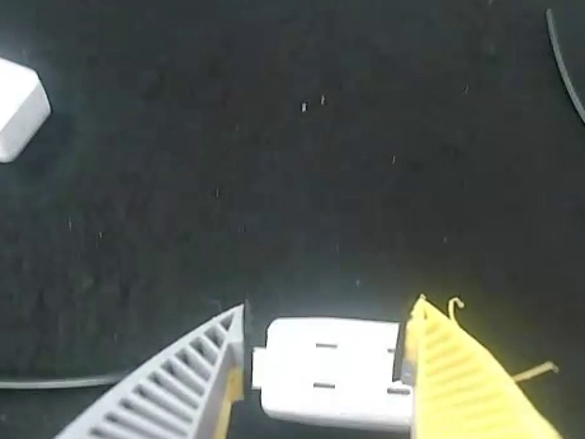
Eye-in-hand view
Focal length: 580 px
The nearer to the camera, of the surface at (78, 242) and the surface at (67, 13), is the surface at (78, 242).
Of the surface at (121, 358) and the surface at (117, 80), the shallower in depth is the surface at (121, 358).
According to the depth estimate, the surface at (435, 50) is 0.260m from the camera.
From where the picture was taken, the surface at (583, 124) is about 0.249m away.
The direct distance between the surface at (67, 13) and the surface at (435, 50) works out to 0.159m.
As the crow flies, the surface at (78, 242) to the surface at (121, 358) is 0.043m.
